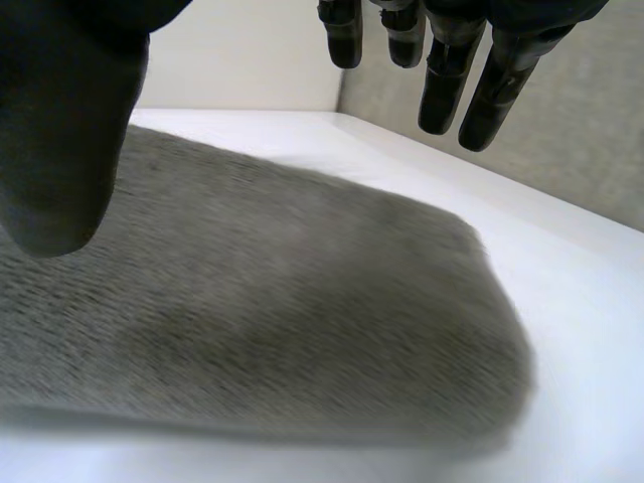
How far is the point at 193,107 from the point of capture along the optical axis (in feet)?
2.30

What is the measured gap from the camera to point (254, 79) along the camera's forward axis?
754mm

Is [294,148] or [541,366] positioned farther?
[294,148]

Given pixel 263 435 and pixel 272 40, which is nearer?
pixel 263 435

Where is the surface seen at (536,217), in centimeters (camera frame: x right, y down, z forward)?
(27.1, -2.5, 48.9)

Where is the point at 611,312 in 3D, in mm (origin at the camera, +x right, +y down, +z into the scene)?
(232, 59, 311)

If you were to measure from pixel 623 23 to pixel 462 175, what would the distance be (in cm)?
26.7

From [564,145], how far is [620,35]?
146 mm

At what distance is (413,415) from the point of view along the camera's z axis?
0.534 feet

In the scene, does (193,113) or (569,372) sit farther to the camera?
(193,113)

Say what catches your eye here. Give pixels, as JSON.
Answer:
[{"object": "towel", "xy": [263, 303]}]

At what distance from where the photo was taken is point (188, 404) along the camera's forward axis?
153 millimetres

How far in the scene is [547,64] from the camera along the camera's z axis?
1.893 ft

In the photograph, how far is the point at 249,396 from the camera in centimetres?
15.5

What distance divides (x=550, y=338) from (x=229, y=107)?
2.168 feet

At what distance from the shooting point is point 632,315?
31.3cm

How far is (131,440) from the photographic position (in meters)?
0.16

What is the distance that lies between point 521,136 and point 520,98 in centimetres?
5.9
